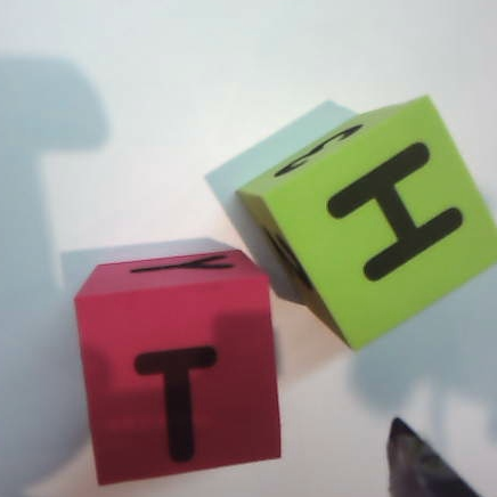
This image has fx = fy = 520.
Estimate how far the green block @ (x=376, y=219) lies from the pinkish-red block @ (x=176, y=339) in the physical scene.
6.1 cm.
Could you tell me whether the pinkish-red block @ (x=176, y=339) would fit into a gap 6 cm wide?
Yes.
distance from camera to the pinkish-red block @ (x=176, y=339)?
13.3 cm.
